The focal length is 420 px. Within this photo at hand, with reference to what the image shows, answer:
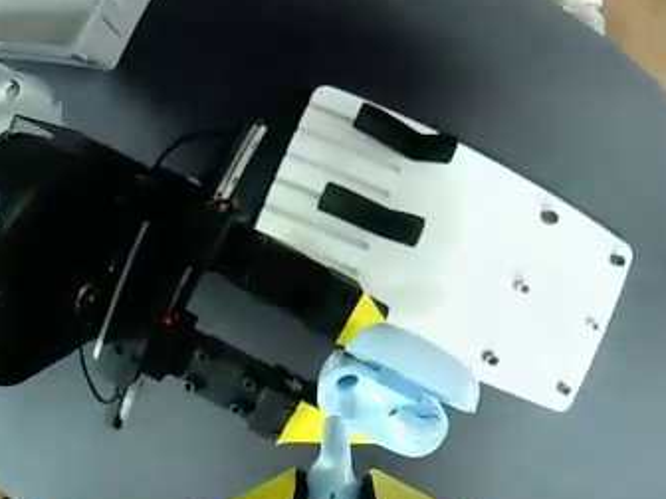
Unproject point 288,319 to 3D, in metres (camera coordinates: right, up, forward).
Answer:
(-0.033, -0.051, 0.304)

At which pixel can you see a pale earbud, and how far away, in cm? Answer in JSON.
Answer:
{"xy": [330, 460], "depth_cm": 9.6}

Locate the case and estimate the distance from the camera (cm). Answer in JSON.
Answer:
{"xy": [401, 400], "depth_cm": 12.8}

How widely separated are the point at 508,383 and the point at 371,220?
172 millimetres

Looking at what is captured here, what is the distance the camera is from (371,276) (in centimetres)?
29.9

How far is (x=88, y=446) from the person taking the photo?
300 mm

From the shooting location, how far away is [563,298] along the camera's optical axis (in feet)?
0.996

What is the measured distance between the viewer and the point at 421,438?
12.7 centimetres

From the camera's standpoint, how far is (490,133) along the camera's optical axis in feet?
1.001

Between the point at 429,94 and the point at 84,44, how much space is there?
0.840 feet

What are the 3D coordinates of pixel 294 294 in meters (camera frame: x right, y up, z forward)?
(-0.013, -0.015, 0.143)

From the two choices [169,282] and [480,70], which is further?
[480,70]

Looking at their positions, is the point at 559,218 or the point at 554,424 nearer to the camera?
the point at 559,218

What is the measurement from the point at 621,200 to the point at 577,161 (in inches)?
2.26

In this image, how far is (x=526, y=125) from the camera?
0.306 meters

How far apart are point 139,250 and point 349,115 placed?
203mm

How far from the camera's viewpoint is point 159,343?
14.1 cm

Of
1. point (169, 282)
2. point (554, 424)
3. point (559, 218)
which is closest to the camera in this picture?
point (169, 282)

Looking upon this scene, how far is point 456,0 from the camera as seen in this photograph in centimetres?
30.2
